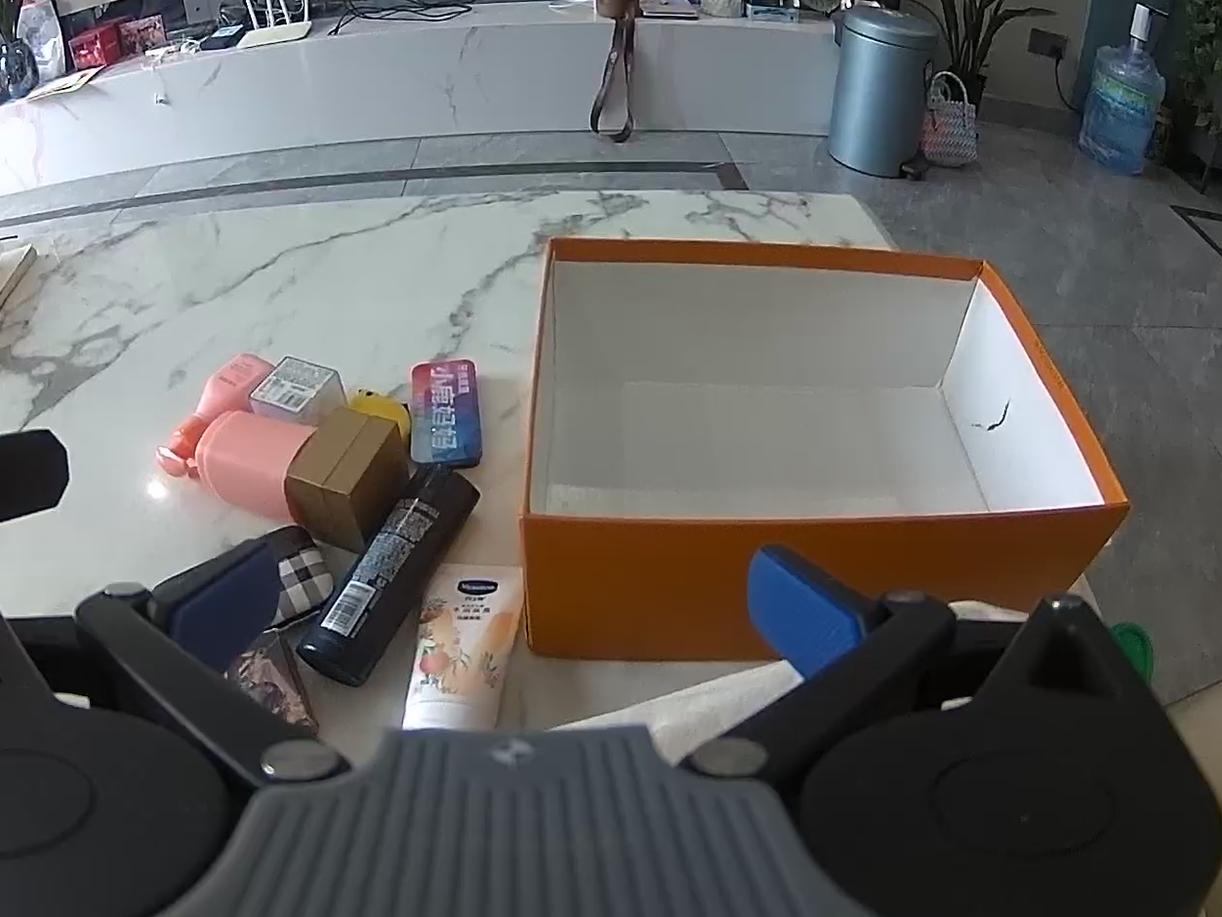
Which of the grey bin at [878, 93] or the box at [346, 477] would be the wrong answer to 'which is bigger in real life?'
the box

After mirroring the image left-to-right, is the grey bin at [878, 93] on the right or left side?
left

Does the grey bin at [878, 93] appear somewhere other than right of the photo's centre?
no

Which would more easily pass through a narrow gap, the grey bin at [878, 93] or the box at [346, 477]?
the box

